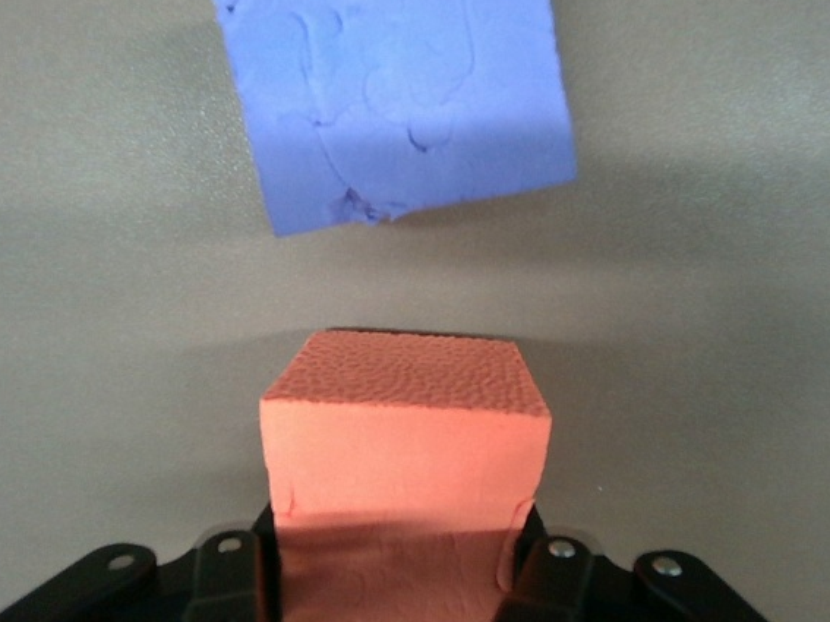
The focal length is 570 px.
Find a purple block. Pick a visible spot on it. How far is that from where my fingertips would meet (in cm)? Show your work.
Where the fingertips would meet: at (406, 517), depth ≈ 16.4 cm
Purple block: at (394, 79), depth ≈ 10.6 cm
Forward = object depth - fingertip depth = 10.6 - 16.4 = -5.8 cm
Right of the fingertips ≈ 0.1 cm
Down from the fingertips ≈ -10.4 cm
Total distance = sqrt(forward^2 + right^2 + down^2) = sqrt((-5.8)^2 + 0.1^2 + (-10.4)^2) = 11.9 cm
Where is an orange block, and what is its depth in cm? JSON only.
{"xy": [403, 442], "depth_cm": 11.9}
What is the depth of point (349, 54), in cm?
10.4
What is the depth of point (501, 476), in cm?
12.2
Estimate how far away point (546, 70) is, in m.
0.106
